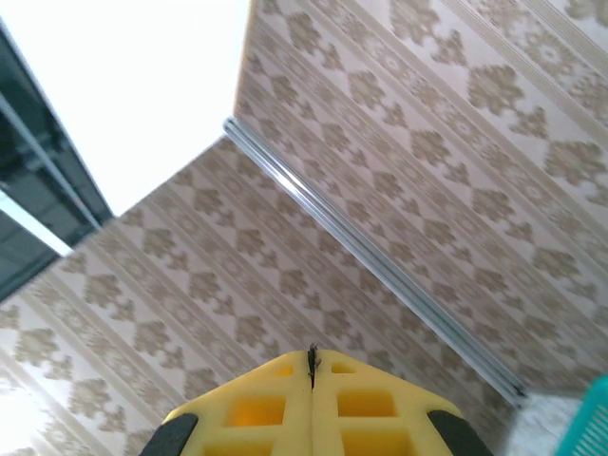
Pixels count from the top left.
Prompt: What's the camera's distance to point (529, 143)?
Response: 474 millimeters

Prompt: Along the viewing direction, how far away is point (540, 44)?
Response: 392 millimeters

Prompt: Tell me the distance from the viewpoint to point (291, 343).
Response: 802 millimeters

